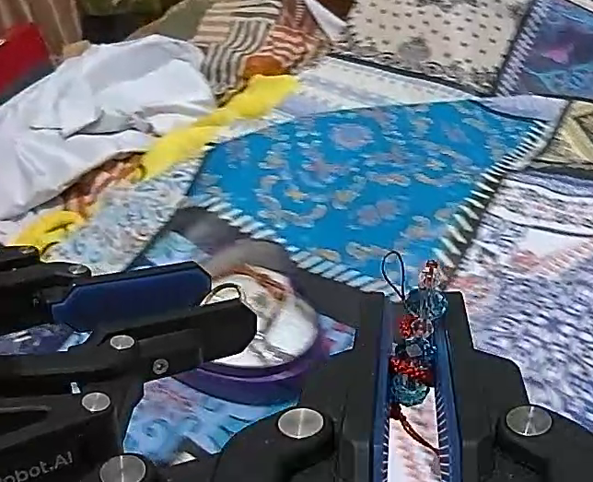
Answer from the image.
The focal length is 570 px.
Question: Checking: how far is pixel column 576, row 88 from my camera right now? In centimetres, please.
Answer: 58.8 cm.

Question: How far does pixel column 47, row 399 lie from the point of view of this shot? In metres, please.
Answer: 0.123 m.

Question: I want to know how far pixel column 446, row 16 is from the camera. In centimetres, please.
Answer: 62.8 cm.

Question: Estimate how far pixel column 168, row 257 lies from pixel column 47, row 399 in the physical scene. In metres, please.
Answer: 0.276 m.

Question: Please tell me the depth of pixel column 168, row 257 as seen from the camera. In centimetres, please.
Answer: 39.6 cm.

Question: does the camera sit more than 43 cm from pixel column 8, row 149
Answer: Yes.

